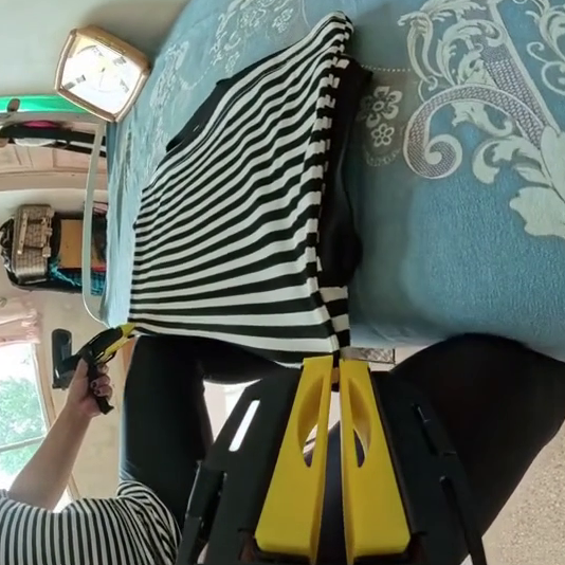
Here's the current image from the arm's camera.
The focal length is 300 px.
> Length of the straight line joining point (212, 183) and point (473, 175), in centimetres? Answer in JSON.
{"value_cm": 38.0}
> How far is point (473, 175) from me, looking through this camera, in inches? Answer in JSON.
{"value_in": 7.0}
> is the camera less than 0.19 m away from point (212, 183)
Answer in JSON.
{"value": false}
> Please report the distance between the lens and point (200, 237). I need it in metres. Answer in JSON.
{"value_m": 0.469}
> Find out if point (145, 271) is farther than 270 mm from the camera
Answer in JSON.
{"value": true}
